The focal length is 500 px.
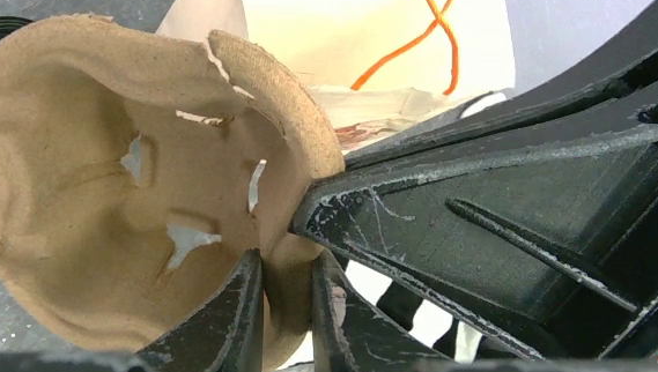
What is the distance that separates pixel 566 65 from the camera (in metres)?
0.733

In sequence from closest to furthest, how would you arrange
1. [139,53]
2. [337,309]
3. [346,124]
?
1. [337,309]
2. [139,53]
3. [346,124]

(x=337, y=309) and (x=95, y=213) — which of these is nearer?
(x=337, y=309)

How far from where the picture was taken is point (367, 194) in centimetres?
11.3

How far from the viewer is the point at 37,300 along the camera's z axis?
14.7 cm

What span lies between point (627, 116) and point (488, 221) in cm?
3.6

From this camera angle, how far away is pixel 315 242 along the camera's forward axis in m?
0.130

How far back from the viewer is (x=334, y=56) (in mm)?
298

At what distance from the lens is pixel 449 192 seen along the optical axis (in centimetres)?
11.5

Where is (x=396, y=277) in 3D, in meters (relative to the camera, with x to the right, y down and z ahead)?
(0.016, 0.022, 0.122)

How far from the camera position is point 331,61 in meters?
0.296

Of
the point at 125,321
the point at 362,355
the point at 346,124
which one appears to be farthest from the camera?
the point at 346,124

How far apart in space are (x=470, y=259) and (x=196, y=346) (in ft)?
0.234

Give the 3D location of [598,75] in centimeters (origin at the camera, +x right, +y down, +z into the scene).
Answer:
(6.6, -2.7, 12.8)

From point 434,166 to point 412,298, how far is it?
0.498 m

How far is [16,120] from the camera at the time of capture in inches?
5.30

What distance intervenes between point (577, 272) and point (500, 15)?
304 mm

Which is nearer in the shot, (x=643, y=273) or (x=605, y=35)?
(x=643, y=273)

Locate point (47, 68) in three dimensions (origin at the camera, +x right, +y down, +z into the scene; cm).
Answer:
(-7.4, -3.1, 12.7)

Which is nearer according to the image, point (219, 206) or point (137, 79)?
point (137, 79)

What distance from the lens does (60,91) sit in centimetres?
13.8

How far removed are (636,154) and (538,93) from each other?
29mm

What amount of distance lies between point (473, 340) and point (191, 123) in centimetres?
58.0
